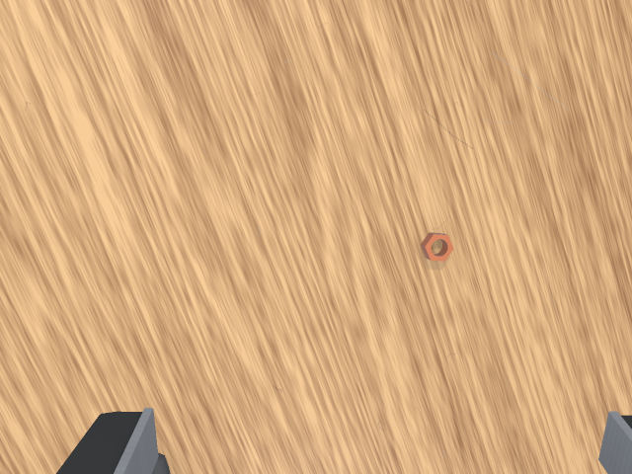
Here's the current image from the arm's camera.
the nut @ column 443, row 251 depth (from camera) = 20 centimetres.
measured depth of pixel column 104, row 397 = 19 centimetres.
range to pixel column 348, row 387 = 21 centimetres.
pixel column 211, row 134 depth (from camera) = 19 centimetres.
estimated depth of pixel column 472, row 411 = 22 centimetres.
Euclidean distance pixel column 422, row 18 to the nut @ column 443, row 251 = 8 centimetres.
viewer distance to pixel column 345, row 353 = 21 centimetres.
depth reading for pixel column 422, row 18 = 19 centimetres.
